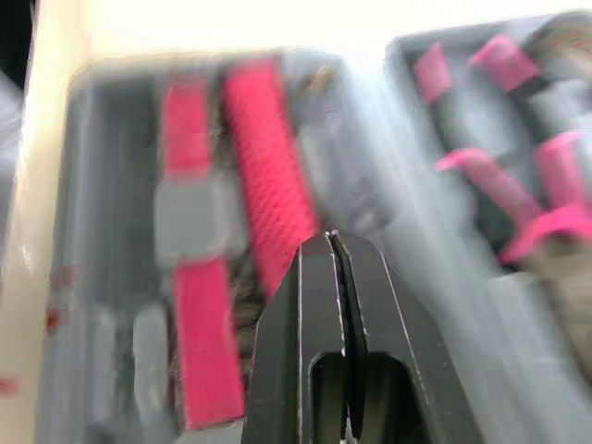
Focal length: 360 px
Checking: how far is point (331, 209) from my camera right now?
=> 129 millimeters
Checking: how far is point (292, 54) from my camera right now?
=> 145 millimeters
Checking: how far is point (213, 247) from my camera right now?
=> 117 millimeters
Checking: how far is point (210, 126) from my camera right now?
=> 139 millimeters
